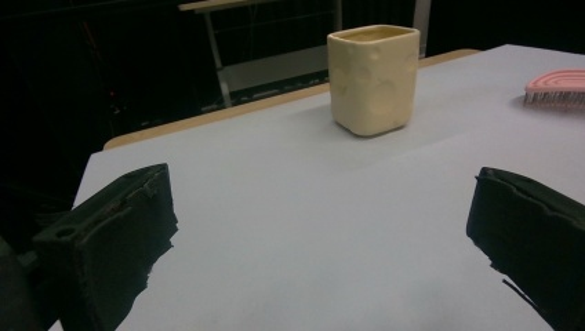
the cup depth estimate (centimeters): 30.2
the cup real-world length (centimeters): 13.8
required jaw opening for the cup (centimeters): 9.5
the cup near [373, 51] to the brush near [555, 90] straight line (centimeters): 24.7
